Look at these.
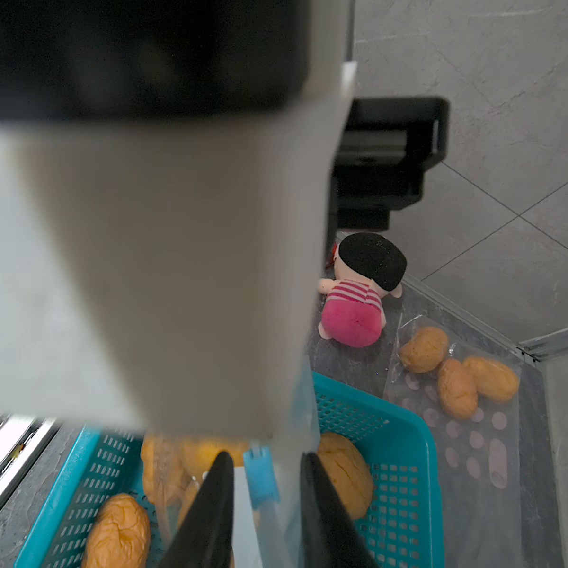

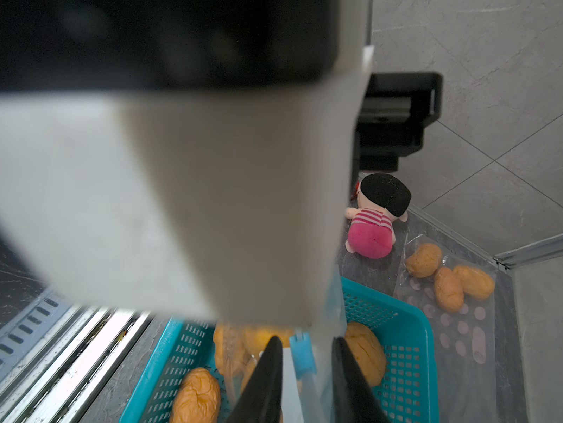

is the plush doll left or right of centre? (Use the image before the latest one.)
right

